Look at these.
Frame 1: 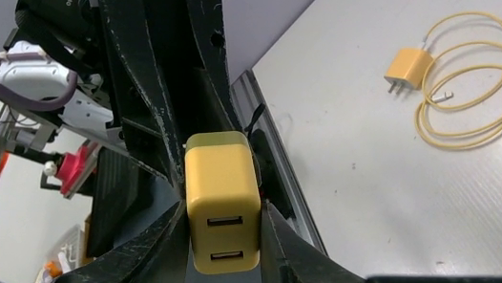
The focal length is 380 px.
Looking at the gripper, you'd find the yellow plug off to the right in this shot.
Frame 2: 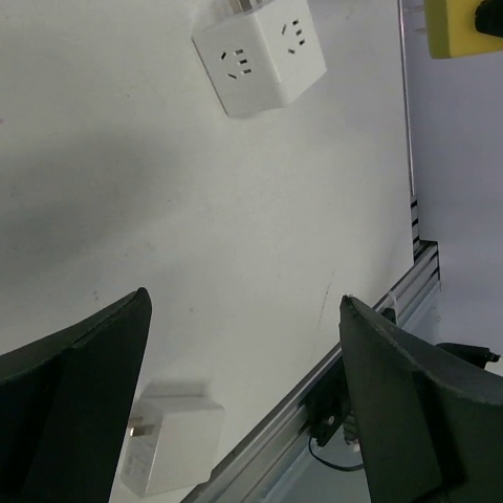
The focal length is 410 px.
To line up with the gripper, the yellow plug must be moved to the left in this image.
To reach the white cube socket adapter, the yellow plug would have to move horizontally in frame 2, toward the left.
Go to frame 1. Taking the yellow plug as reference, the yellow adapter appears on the left side in the photo.
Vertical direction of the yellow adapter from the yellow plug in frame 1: down
